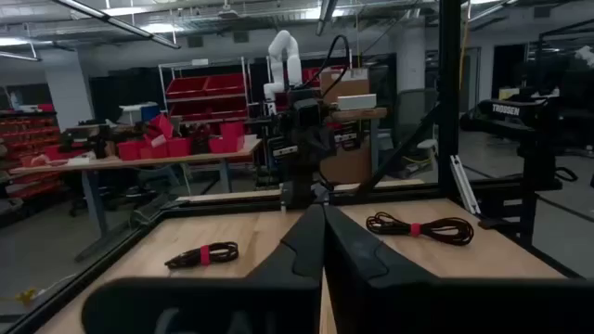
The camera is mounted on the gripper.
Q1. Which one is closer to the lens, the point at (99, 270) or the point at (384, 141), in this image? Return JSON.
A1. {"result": "point at (99, 270)"}

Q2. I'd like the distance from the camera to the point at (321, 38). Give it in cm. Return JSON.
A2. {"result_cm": 479}

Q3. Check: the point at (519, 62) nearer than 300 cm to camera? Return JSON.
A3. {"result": false}

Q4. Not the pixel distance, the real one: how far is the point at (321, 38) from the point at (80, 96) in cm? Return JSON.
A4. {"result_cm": 405}

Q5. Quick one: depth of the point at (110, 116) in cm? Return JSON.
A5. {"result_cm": 499}

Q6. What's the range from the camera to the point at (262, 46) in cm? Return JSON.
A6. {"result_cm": 492}

